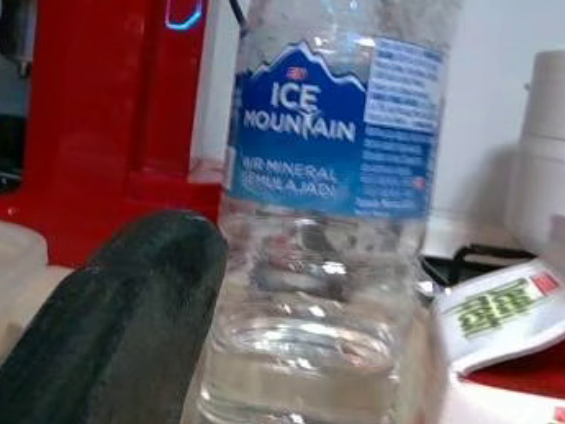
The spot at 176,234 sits 0.090 m from the camera.
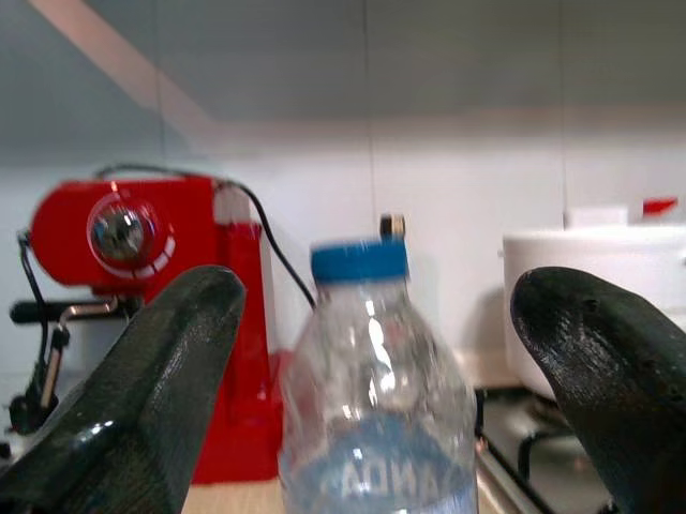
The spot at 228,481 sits 0.383 m from the camera.
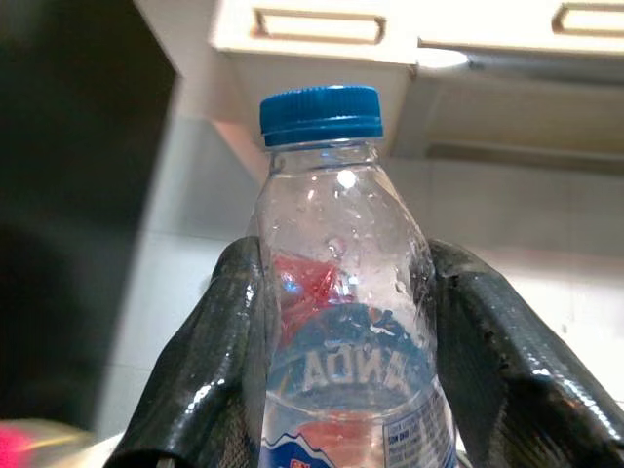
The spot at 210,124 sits 0.907 m from the camera.
